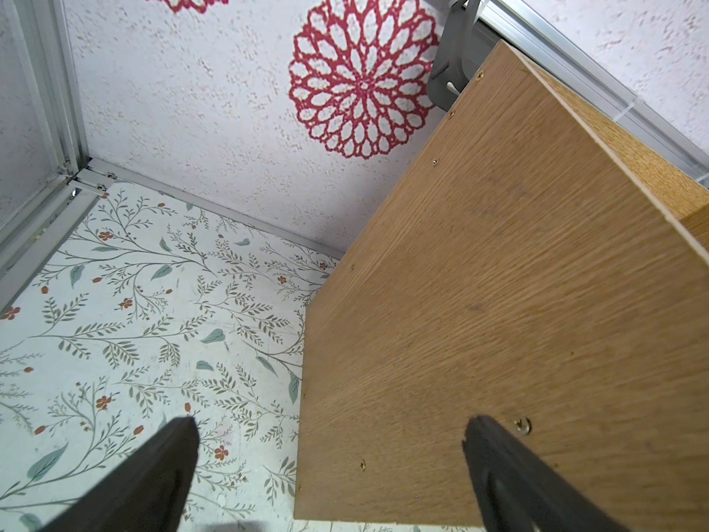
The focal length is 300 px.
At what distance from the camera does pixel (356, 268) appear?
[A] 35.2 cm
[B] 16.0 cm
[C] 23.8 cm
A
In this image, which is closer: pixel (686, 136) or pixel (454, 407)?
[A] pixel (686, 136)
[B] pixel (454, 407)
B
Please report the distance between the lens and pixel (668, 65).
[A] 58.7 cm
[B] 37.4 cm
B
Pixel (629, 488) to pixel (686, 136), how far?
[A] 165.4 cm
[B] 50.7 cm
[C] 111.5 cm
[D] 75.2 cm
B
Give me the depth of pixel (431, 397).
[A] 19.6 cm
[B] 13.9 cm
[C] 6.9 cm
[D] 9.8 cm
A
